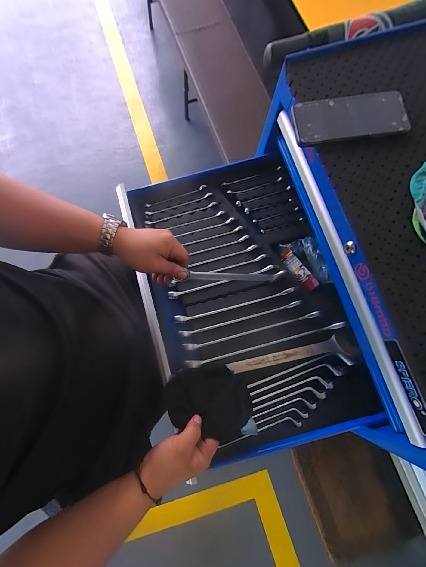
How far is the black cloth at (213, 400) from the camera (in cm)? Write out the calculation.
Edge pixels: (165, 405), (252, 405)
Physical size parallel to the image plane ≈ 14.9 cm
Size in pixels = 252 − 165 = 87 px
Focal length ≈ 230 px
Distance = focal length × physical size / size in pixels = 230 × 14.9 / 87 = 39.4 cm
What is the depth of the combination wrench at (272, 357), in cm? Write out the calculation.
Edge pixels: (184, 361), (348, 341)
Physical size parallel to the image plane ≈ 31.4 cm
Size in pixels = √((348 − 184)² + (361 − 341)²) = 165 px
Distance = focal length × physical size / size in pixels = 230 × 31.4 / 165 = 43.8 cm
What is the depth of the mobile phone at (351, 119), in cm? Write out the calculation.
Edge pixels: (294, 126), (406, 110)
Physical size parallel to the image plane ≈ 17.0 cm
Size in pixels = √((406 − 294)² + (126 − 110)²) = 113 px
Distance = focal length × physical size / size in pixels = 230 × 17.0 / 113 = 34.6 cm
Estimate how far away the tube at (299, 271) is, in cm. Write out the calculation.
Edge pixels: (279, 248), (314, 289)
Physical size parallel to the image plane ≈ 11.4 cm
Size in pixels = √((314 − 279)² + (289 − 248)²) = 54 px
Distance = focal length × physical size / size in pixels = 230 × 11.4 / 54 = 48.6 cm
